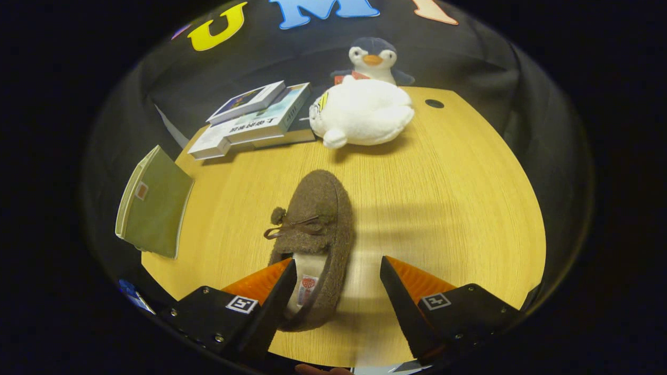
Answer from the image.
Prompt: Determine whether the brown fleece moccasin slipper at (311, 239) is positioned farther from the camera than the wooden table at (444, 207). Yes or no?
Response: No

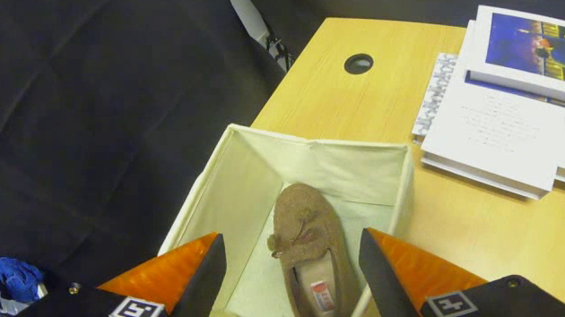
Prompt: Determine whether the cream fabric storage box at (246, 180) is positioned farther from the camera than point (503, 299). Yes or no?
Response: Yes

